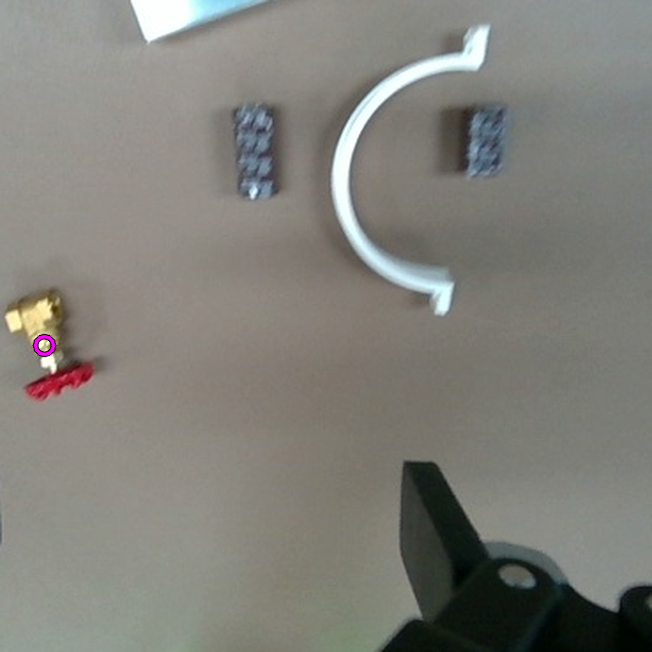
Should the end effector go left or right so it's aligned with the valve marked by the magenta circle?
Left.
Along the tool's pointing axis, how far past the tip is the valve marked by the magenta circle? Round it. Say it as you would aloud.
Thirty-three centimetres.
